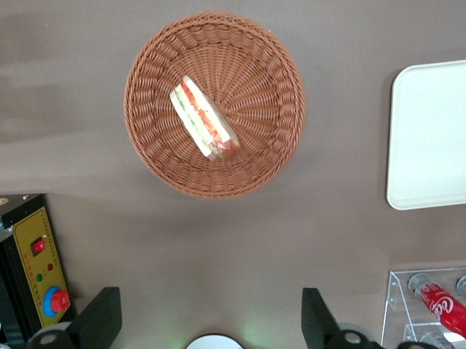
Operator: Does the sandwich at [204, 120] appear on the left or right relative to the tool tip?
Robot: left
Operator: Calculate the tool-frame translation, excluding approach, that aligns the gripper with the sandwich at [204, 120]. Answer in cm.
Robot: left: 3.4 centimetres and up: 11.1 centimetres
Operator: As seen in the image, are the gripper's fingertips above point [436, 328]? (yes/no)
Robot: yes
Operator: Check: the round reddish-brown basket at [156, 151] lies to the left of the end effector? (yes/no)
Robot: yes
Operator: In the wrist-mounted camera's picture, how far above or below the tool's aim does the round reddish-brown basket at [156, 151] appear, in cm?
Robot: up: 6.3 centimetres
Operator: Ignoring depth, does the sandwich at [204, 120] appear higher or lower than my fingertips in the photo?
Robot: higher
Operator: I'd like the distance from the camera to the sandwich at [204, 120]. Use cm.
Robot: ~45.7 centimetres
